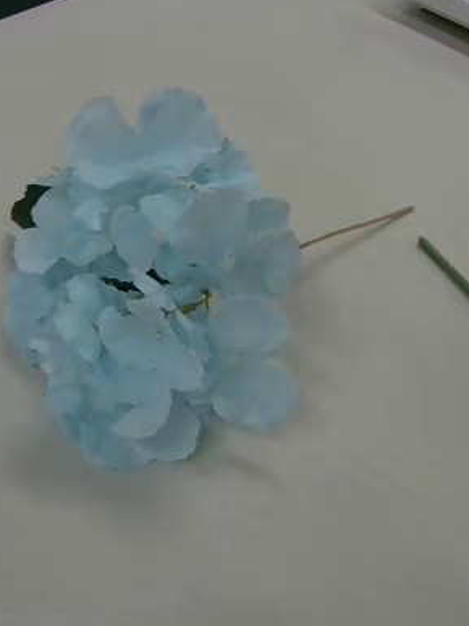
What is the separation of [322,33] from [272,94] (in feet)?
0.428

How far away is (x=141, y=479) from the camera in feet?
0.985

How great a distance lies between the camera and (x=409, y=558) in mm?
291

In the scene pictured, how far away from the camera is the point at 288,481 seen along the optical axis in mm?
310

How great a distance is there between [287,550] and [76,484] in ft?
0.334

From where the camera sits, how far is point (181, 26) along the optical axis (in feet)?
1.897

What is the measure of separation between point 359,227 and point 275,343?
0.181 metres

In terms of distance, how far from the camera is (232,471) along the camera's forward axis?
0.309 metres

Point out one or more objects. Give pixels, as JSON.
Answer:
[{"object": "blue spray", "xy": [149, 274]}]

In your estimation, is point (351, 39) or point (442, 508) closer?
point (442, 508)

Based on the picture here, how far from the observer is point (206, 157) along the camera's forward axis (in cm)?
28.9

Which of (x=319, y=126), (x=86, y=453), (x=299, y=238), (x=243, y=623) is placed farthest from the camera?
(x=319, y=126)

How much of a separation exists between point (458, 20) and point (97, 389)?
555mm

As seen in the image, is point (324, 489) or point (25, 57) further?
point (25, 57)

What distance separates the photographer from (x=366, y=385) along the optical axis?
1.159 ft

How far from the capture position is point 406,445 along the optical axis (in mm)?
331

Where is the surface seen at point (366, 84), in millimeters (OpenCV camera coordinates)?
(117, -202, 563)

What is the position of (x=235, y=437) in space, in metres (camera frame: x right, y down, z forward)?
(0.001, 0.064, 0.321)
